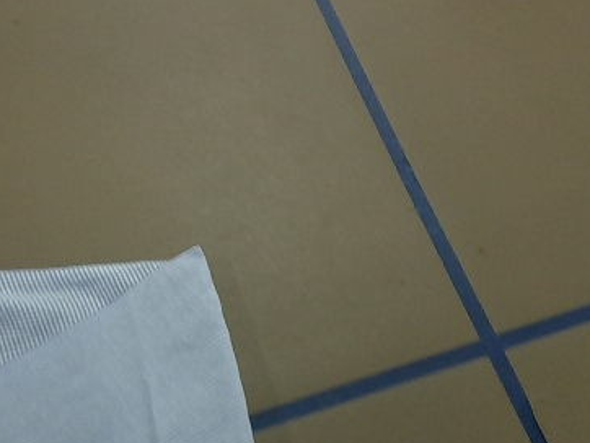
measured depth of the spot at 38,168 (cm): 48.0
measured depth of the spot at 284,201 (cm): 47.7
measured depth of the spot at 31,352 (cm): 40.4
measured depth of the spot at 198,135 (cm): 50.2
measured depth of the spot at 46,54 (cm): 53.3
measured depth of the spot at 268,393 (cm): 40.7
